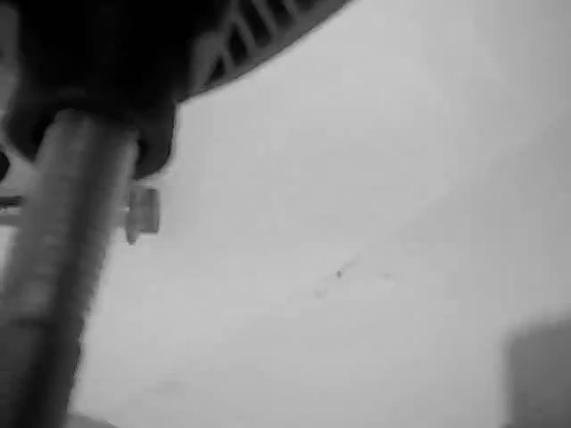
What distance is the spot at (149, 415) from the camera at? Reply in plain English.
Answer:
I'd estimate 8.8 inches.
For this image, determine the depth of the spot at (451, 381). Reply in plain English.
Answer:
I'd say 8.7 inches.
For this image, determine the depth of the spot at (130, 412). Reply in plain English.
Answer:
Close to 8.9 inches.
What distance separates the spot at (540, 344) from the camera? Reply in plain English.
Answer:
Looks like 9.0 inches.
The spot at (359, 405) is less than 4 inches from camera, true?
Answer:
no
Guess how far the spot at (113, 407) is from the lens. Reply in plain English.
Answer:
Somewhere near 9.0 inches.
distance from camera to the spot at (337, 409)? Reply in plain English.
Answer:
Its depth is about 8.5 inches.
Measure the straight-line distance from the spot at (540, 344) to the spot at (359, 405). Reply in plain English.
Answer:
About 4.3 inches, straight-line.
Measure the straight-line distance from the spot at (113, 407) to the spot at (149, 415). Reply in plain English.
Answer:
That's roughly 0.9 inches.
